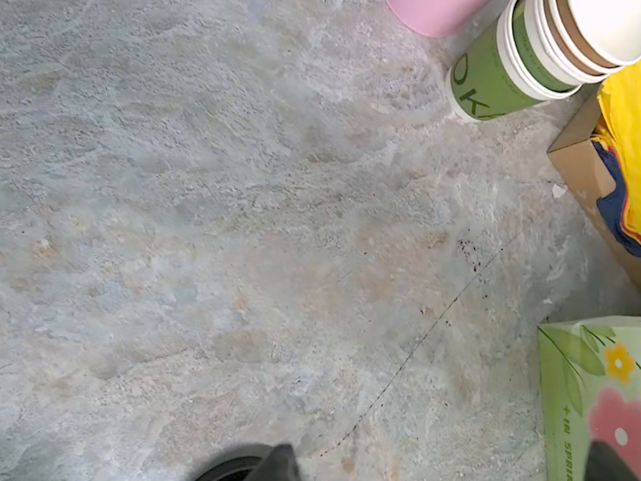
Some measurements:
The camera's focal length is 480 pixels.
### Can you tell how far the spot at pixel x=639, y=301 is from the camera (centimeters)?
50

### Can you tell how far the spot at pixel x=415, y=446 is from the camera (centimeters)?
40

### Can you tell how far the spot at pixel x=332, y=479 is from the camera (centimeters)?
38

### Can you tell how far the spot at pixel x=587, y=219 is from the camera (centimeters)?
49

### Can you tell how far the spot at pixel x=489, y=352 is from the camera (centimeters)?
43

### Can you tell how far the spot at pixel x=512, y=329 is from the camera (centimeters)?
44

